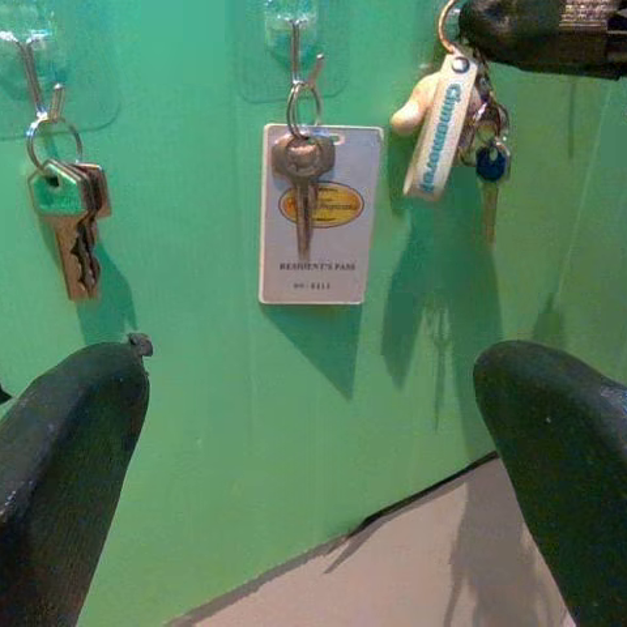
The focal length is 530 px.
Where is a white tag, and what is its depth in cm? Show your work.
Location: (436, 150)
Endpoints: (421, 196), (466, 58)
Span in the image = sqrt((466 - 421)^2 + (196 - 58)^2) = 145 px
Physical span: about 5.9 cm
Distance = focal length * physical span / span in the image = 530 * 5.9 / 145 = 21.6 cm
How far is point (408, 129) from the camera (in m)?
0.24
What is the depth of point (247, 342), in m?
0.26
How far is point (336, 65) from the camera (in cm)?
22.5
